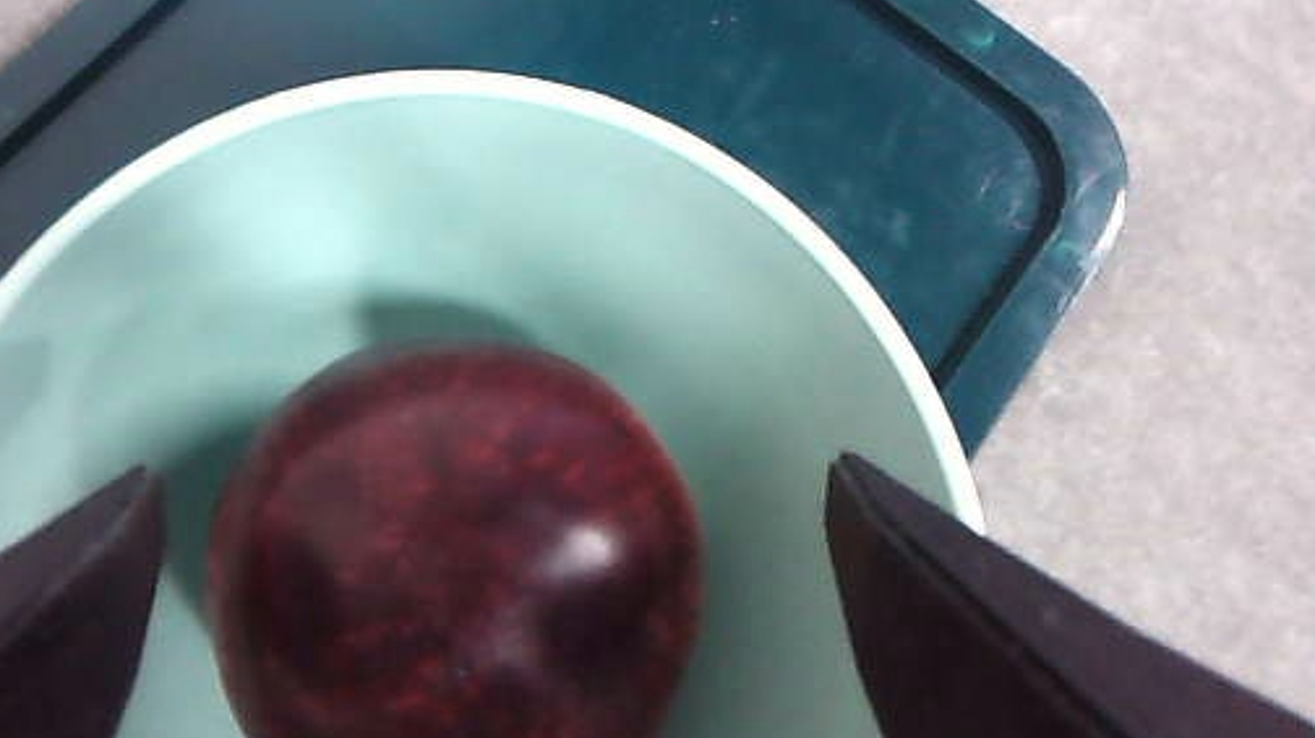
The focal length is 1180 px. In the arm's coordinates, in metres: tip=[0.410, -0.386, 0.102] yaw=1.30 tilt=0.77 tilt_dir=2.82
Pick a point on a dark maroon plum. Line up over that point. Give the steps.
Dark maroon plum: pixel (460, 575)
Where the gripper would land: (505, 510)
Error right in the picture ≈ -0.005 m
Error up in the picture ≈ -0.008 m
Picture right, in the arm's axes = (cos(yaw), sin(yaw)) = (cos(1.30), sin(1.30)) = (0.267, 0.964)
Picture up, in the arm's axes = (-sin(yaw), cos(yaw)) = (-0.964, 0.267)
Move = error right × picture right + error up × picture up = -0.005 × (0.267, 0.964) + (-0.008) × (-0.964, 0.267) = (0.006, -0.007) m
Goal = tip + move = (0.410, -0.386) + (0.006, -0.007) = (0.416, -0.393) m
Distance to move = √(0.006² + (-0.007)²) = 0.009 m
Already lined up (within 0.02 m)? 0.009 < 0.02, so yes
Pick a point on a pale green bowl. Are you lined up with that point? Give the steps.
Pale green bowl: pixel (431, 196)
Where the gripper would land: (505, 510)
Error right in the picture ≈ -0.009 m
Error up in the picture ≈ 0.047 m
Picture right, in the arm's axes = (cos(yaw), sin(yaw)) = (cos(1.30), sin(1.30)) = (0.267, 0.964)
Picture up, in the arm's axes = (-sin(yaw), cos(yaw)) = (-0.964, 0.267)
Move = error right × picture right + error up × picture up = -0.009 × (0.267, 0.964) + 0.047 × (-0.964, 0.267) = (-0.048, 0.004) m
Goal = tip + move = (0.410, -0.386) + (-0.048, 0.004) = (0.362, -0.382) m
Distance to move = √((-0.048)² + 0.004²) = 0.048 m
Lined up (within 0.02 m)? 0.048 ≥ 0.02, so no
